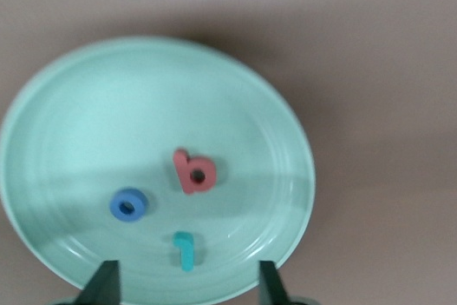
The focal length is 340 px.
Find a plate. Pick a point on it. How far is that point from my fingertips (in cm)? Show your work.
Where the fingertips would meet: at (188, 275), depth ~ 16.4 cm
Plate: at (102, 117), depth ~ 20.8 cm
Forward = object depth - fingertip depth = 20.8 - 16.4 = 4.4 cm
Right of the fingertips ~ -5.6 cm
Down from the fingertips ~ -8.1 cm
Distance = sqrt(forward**2 + right**2 + down**2) = sqrt(4.4**2 + (-5.6)**2 + (-8.1)**2) = 10.8 cm
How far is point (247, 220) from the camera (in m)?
0.238
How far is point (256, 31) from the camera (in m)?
0.195
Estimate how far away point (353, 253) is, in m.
0.264
